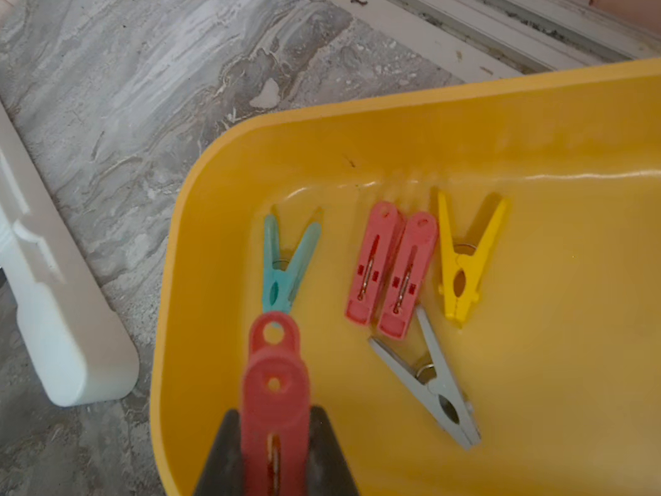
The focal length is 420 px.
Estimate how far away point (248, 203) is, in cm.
23.4
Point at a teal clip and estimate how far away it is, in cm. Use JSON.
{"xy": [283, 281], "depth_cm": 22.8}
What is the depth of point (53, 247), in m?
0.292
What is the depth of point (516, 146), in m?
0.184
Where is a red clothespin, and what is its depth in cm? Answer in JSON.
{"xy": [274, 414], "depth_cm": 7.9}
